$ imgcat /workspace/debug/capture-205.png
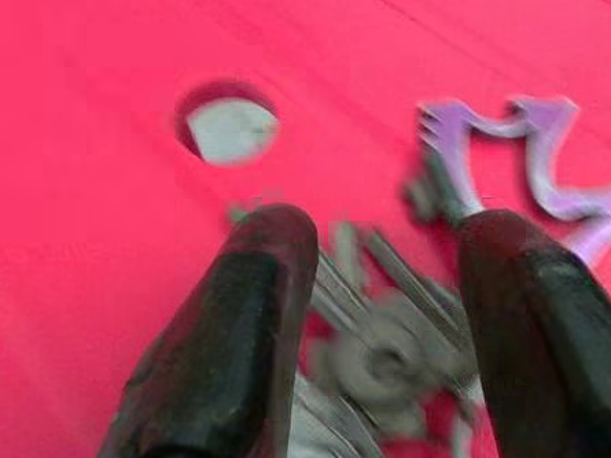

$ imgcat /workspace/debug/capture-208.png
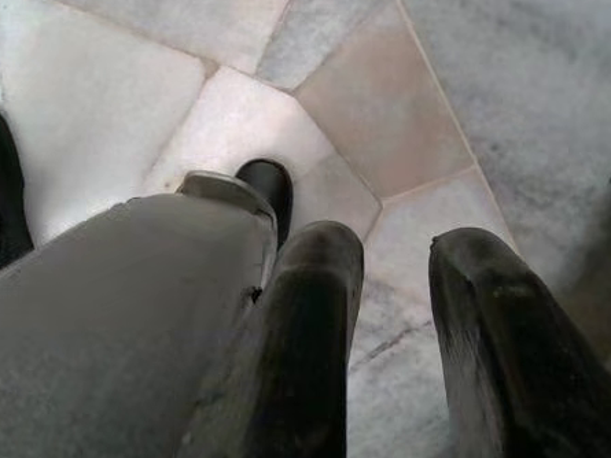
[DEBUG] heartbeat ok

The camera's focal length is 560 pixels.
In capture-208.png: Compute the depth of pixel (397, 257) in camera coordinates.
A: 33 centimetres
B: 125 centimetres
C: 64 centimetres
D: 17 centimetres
C

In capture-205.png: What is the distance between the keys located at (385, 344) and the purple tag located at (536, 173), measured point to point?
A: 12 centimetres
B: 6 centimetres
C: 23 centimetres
B

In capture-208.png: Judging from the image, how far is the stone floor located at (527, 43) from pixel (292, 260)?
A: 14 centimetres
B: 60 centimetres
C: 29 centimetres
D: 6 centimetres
B

